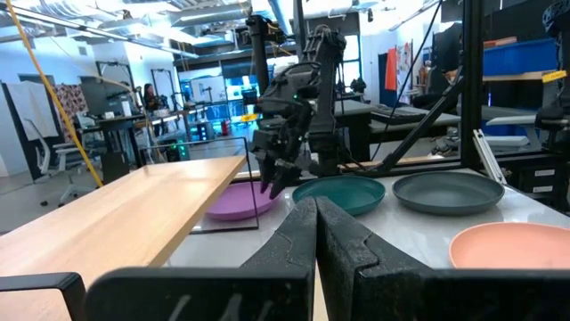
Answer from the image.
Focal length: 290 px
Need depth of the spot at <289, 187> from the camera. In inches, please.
Somewhere near 30.4 in.

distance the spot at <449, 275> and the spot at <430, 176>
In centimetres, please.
69.5 cm or so.

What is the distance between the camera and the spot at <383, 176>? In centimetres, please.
76.5 cm or so.

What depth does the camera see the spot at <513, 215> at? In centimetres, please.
Maybe 49.5 cm.

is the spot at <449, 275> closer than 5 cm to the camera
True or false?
true

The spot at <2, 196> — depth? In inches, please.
I'd say 164.7 in.

